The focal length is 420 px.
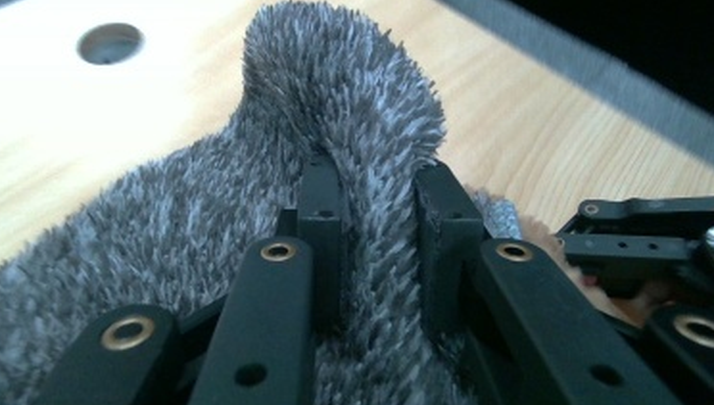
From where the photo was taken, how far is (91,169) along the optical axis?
25.7cm

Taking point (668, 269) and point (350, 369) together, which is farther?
point (668, 269)

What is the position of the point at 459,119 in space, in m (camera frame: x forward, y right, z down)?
(0.320, 0.078, -0.063)

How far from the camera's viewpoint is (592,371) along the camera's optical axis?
53mm

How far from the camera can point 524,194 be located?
0.953 feet

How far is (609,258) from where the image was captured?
0.576ft

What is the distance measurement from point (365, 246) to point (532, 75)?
1.064 ft

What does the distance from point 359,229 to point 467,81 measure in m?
0.283

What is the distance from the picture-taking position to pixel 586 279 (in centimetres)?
18.6

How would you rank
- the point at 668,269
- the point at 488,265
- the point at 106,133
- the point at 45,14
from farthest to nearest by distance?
the point at 45,14 > the point at 106,133 > the point at 668,269 > the point at 488,265

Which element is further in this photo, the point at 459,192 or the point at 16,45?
the point at 16,45

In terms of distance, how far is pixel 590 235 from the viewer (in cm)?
18.5

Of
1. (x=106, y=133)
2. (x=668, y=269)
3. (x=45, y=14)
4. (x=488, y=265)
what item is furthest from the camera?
(x=45, y=14)

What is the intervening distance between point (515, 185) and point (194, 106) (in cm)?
23.4

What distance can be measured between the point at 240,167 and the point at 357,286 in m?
0.073

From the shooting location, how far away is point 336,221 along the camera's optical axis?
0.083 meters

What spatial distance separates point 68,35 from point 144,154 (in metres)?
0.138

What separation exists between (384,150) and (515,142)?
0.794ft

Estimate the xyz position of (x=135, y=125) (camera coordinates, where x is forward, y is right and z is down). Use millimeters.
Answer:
(278, -151, -52)

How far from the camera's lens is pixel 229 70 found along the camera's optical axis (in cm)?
31.5

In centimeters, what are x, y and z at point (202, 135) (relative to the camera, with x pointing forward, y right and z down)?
(28.1, -10.6, -4.6)

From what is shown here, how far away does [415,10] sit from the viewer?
383mm

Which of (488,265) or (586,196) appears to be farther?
(586,196)
